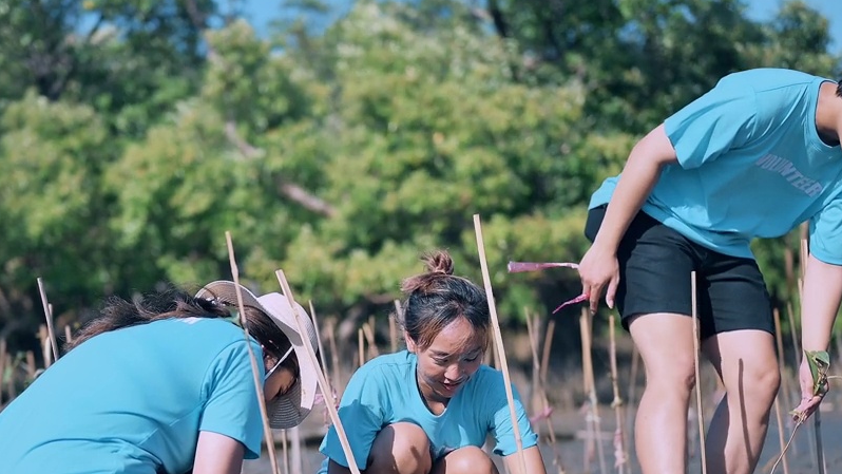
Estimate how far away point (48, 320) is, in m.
4.160
